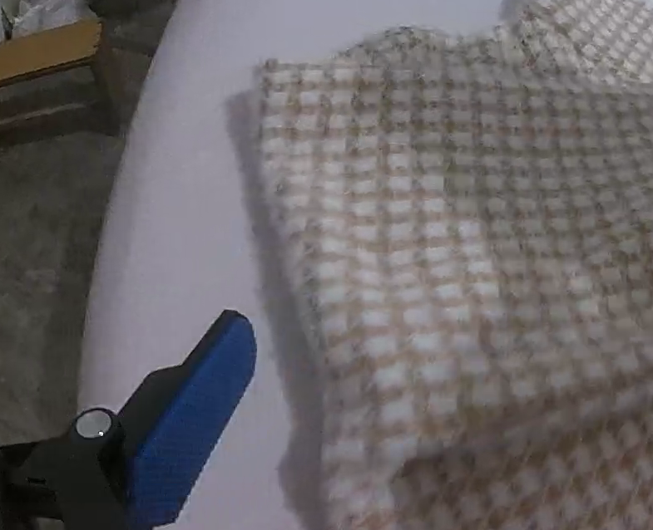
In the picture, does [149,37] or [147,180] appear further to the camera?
[149,37]

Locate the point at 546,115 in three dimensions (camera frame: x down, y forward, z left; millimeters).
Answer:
(-66, 206, -98)

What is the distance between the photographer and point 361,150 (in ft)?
0.633

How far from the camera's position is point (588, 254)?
0.174 meters

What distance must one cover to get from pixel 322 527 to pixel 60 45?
837 millimetres

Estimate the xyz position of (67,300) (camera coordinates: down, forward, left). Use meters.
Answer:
(0.066, 0.692, 0.388)

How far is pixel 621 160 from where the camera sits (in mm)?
196

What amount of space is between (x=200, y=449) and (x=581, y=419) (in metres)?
0.107

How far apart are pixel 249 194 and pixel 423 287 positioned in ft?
0.273

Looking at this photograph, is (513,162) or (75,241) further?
(75,241)

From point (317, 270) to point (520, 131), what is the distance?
109 mm

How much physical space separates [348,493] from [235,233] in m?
0.107

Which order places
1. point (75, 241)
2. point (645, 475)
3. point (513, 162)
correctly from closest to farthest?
point (645, 475), point (513, 162), point (75, 241)

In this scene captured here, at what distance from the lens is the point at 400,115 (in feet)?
0.654

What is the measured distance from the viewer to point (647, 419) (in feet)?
0.432

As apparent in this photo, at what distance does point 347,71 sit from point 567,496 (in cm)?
17.8

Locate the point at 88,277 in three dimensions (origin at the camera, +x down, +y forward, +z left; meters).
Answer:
(0.031, 0.711, 0.360)

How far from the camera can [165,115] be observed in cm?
23.5

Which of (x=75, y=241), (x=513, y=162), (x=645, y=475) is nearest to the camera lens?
(x=645, y=475)

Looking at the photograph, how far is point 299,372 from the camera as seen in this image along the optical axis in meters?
0.170

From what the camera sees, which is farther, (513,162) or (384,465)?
(513,162)

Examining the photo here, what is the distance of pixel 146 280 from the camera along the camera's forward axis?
18.9 cm

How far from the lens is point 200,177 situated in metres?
0.212
